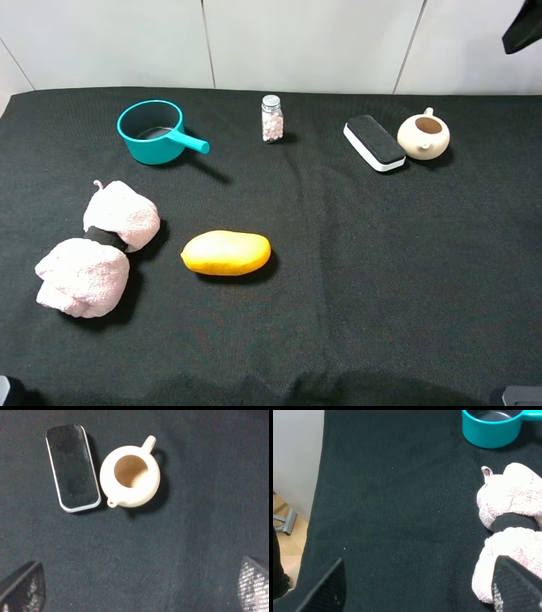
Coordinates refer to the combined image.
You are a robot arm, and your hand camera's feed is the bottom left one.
width across the teapot seen at (129, 477):
8.5 cm.
